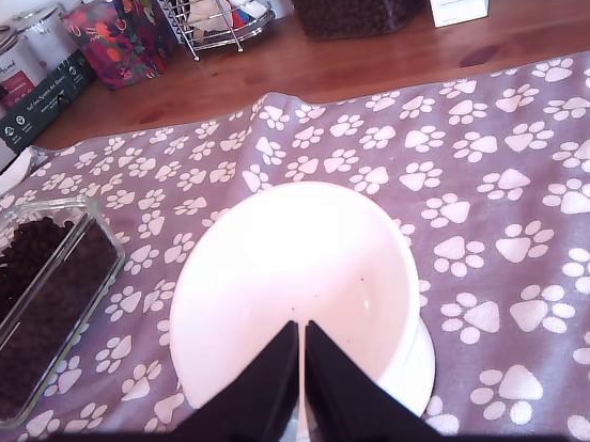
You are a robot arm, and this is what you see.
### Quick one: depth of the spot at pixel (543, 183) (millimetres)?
321

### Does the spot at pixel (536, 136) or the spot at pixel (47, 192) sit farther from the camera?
spot at pixel (47, 192)

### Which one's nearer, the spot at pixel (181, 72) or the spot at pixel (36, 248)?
spot at pixel (36, 248)

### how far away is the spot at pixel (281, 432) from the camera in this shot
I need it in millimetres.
93

